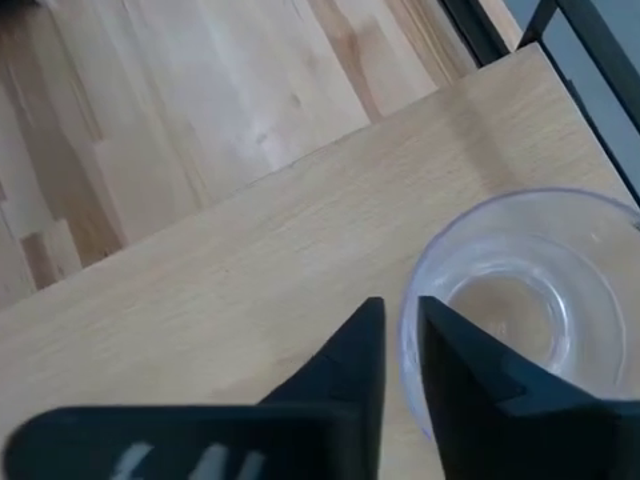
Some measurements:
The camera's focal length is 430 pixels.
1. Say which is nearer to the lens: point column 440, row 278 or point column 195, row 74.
point column 440, row 278
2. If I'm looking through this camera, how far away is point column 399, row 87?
~0.349 m
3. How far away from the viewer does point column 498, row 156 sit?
~0.182 m
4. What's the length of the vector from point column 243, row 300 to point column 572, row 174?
~0.154 m
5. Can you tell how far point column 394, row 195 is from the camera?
~0.189 m
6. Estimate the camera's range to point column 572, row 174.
~0.174 m
